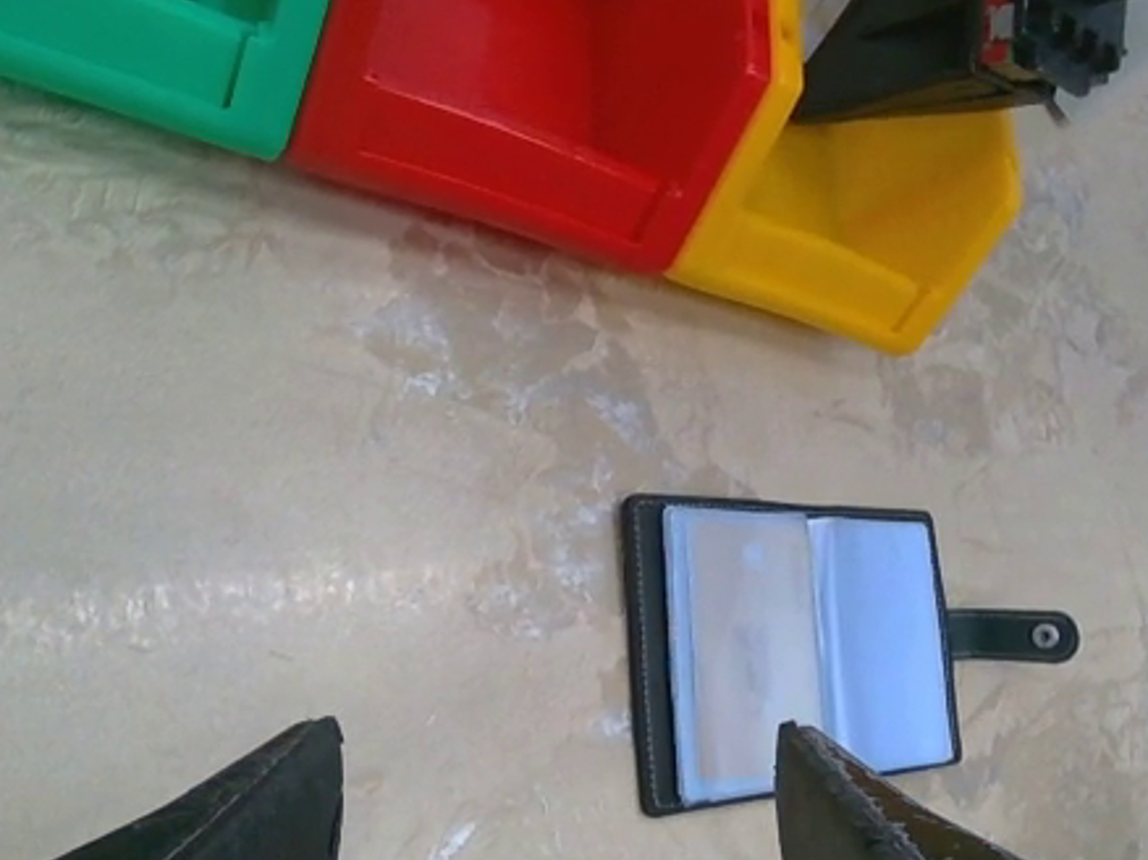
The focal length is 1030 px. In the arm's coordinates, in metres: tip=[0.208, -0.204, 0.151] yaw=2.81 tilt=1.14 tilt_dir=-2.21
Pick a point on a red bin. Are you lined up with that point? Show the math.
Red bin: at (627, 69)
Going straight down, the gripper lands at: (272, 760)
Gap right in the image ≈ 0.090 m
Gap up in the image ≈ 0.222 m
Image right, in the arm's axes = (cos(yaw), sin(yaw)) = (cos(2.81), sin(2.81)) = (-0.946, 0.326)
Image up, in the arm's axes = (-sin(yaw), cos(yaw)) = (-0.326, -0.946)
Move = gap right × image right + gap up × image up = 0.090 × (-0.946, 0.326) + 0.222 × (-0.326, -0.946) = (-0.158, -0.181) m
Target = tip + move = (0.208, -0.204) + (-0.158, -0.181) = (0.050, -0.385) m
Distance to move = √((-0.158)² + (-0.181)²) = 0.240 m
Lined up (within 0.02 m)? 0.240 ≥ 0.02, so no
